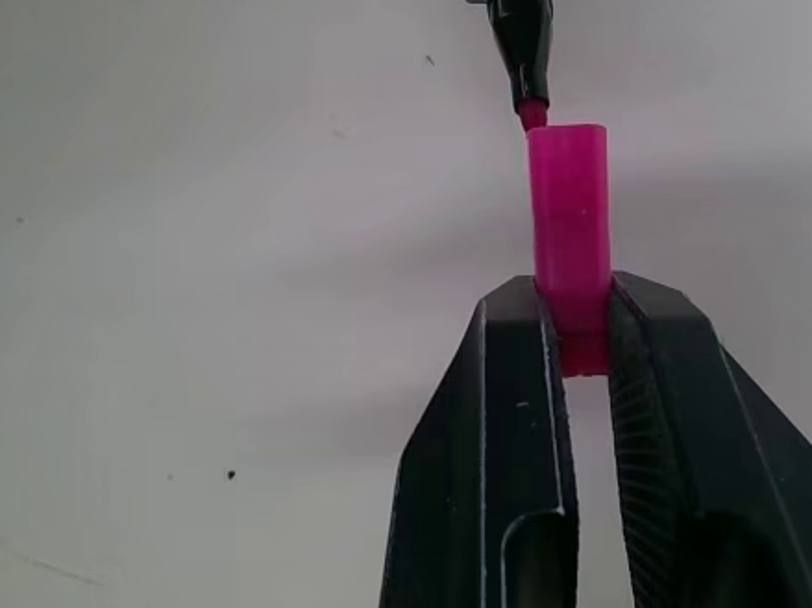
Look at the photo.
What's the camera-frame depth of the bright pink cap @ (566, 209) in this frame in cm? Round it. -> 9 centimetres
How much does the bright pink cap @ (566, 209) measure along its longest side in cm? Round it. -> 3 centimetres
